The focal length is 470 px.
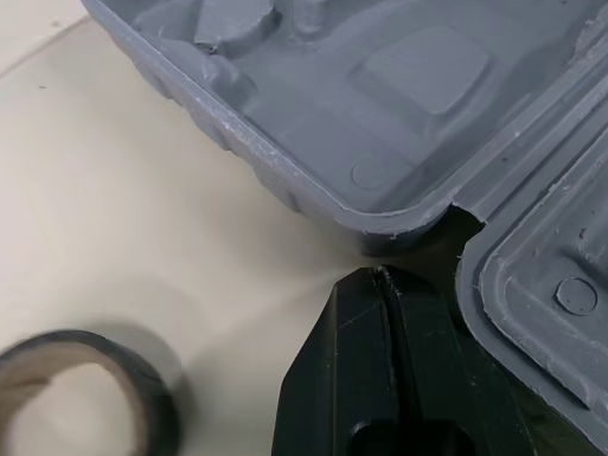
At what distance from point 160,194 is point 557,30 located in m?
0.116

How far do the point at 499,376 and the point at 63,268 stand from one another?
9.7 centimetres

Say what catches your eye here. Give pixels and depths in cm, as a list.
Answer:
- tape roll [61, 423]: 9.5 cm

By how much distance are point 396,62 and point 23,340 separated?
0.362ft

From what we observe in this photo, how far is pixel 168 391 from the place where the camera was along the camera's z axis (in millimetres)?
96

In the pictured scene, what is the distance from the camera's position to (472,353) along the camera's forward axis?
6.7cm

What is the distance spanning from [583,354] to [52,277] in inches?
4.42

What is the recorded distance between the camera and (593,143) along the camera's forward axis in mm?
87

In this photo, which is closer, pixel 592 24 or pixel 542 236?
pixel 542 236

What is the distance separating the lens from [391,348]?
6.8cm

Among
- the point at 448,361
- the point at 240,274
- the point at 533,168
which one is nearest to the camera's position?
the point at 448,361

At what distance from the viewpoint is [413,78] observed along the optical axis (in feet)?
0.391

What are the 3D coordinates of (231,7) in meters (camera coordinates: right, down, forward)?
(-0.019, -0.059, 0.127)

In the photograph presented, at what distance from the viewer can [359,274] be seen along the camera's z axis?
0.291 feet

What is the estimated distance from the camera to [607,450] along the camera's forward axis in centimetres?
6.3

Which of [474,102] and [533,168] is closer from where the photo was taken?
[533,168]

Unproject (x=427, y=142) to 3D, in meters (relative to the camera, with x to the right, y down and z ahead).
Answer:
(0.030, -0.020, 0.111)

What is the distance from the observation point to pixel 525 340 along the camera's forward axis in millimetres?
70
